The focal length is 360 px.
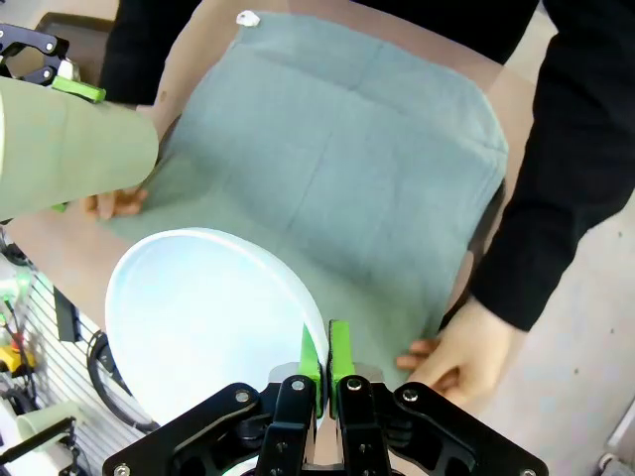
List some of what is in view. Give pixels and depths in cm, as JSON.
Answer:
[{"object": "green cup", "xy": [69, 150], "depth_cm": 15.6}, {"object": "mat", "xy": [338, 169], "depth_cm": 41.7}]

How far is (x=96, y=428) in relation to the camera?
639mm

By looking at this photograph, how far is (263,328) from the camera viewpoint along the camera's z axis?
0.163 meters

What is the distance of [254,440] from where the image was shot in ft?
0.313

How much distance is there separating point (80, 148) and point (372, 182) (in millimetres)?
312

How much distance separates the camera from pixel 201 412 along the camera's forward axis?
0.297ft

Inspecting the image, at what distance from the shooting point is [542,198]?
251mm

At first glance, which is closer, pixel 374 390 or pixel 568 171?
pixel 374 390

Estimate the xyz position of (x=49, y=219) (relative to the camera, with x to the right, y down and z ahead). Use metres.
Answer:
(-0.469, -0.046, 0.495)

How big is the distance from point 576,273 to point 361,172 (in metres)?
1.274

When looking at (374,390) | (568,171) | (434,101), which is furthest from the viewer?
(434,101)

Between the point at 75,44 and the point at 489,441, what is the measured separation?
798 mm

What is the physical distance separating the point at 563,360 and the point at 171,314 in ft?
5.071

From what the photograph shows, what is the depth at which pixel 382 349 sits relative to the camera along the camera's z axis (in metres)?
0.406

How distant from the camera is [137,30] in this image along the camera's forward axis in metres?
0.304

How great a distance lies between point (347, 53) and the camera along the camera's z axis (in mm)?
425

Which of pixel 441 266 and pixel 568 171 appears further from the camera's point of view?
pixel 441 266

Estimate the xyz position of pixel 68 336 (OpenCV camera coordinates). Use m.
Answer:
(-0.551, 0.197, 0.634)
